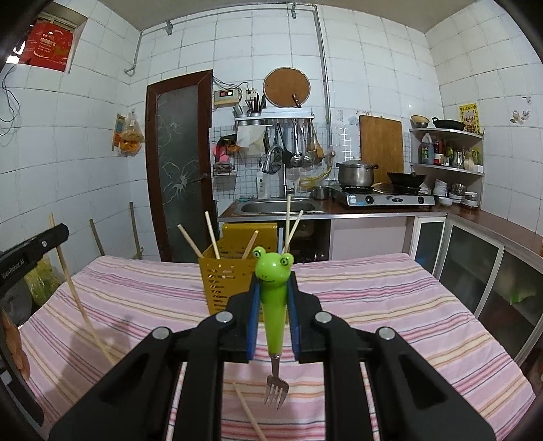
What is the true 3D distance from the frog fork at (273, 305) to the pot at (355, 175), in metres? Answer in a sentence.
Going straight from the frog fork at (273, 305) to the pot at (355, 175) covers 1.26 m.

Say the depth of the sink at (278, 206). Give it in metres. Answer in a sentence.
Looking through the camera, the sink at (278, 206) is about 1.36 m away.

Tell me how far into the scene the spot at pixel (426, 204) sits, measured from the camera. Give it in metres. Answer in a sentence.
The spot at pixel (426, 204) lies at roughly 1.13 m from the camera.

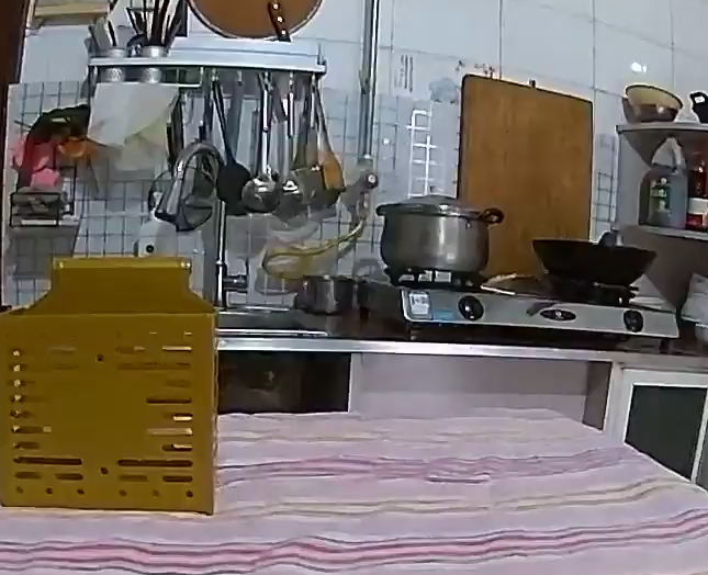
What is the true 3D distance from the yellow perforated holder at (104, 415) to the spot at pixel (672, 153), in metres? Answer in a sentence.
Going straight from the yellow perforated holder at (104, 415) to the spot at pixel (672, 153) covers 1.90 m.

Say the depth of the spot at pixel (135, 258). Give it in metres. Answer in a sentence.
Looking through the camera, the spot at pixel (135, 258) is about 0.50 m away.

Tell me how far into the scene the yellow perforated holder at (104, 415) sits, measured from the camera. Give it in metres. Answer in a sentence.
The yellow perforated holder at (104, 415) lies at roughly 0.41 m from the camera.

